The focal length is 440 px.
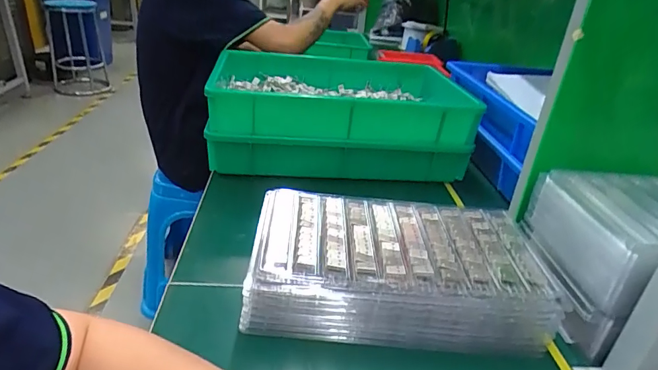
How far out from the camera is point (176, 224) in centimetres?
138.8

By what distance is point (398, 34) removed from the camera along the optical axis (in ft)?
6.025

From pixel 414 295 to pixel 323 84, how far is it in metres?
0.599

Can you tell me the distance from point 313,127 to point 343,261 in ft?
0.946

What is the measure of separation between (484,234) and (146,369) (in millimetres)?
358

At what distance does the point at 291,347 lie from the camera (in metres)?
0.441

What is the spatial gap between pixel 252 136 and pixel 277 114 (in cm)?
5.7

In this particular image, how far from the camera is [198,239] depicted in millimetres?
584

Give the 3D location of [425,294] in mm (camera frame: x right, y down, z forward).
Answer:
(89, 101, 410)

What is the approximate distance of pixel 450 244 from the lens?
1.554 ft

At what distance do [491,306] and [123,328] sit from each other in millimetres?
317

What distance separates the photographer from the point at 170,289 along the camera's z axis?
47.9cm

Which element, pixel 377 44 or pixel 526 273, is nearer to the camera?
pixel 526 273

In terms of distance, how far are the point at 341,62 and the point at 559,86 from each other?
18.95 inches

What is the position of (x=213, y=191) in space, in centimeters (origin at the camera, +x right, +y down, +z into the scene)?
(-17.9, 1.0, 68.6)

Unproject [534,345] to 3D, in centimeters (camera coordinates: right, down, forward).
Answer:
(19.7, 15.4, 42.5)

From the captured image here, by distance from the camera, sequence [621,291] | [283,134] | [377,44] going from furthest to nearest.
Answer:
[377,44] > [283,134] > [621,291]

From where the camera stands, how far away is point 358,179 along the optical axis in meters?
0.741

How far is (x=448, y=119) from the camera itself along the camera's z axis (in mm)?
698

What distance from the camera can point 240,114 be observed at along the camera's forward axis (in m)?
0.645

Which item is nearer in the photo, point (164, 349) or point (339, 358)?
point (164, 349)

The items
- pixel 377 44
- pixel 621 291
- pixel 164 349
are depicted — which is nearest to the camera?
pixel 164 349

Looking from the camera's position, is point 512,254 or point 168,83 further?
point 168,83
